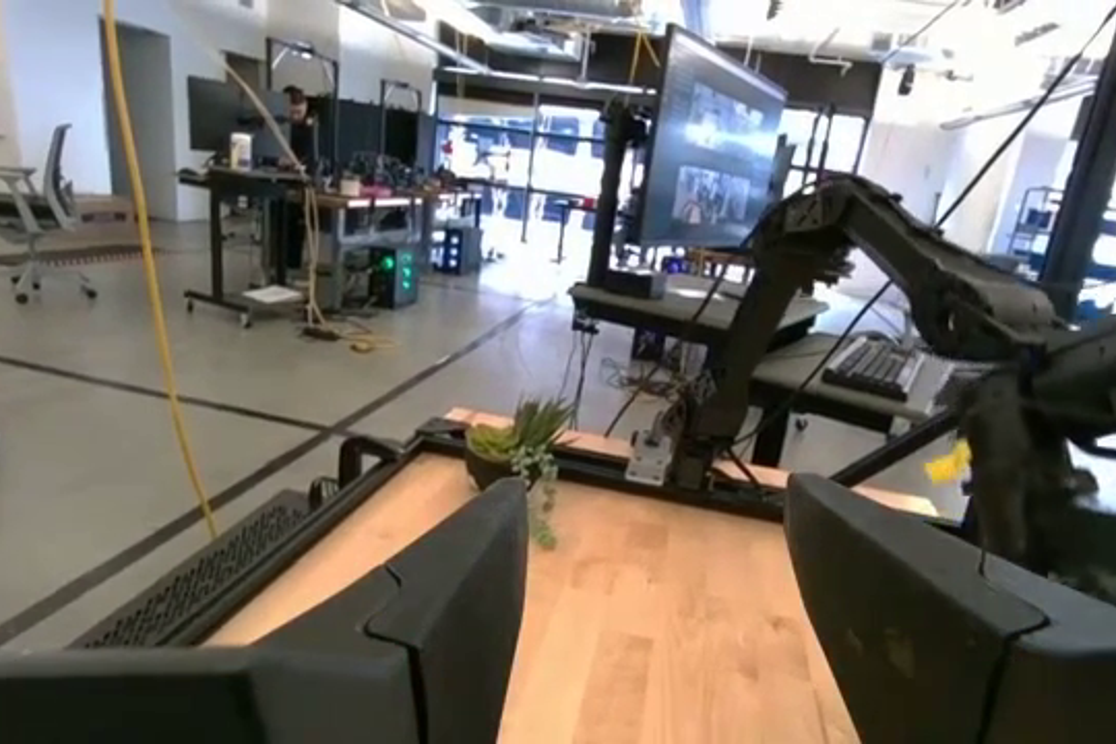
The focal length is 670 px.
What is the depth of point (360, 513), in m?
0.737
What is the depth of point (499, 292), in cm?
581.9
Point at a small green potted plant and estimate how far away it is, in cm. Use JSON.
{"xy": [509, 451], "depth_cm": 79.4}
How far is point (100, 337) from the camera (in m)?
3.533
